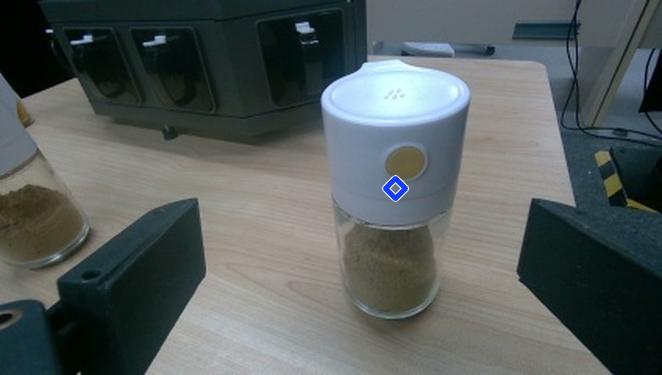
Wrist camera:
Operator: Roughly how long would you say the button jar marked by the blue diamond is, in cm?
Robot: Best guess, 14.5 centimetres.
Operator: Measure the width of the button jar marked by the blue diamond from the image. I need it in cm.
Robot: Maybe 5.7 centimetres.
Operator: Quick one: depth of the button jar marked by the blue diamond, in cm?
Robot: It's 14.3 centimetres away.
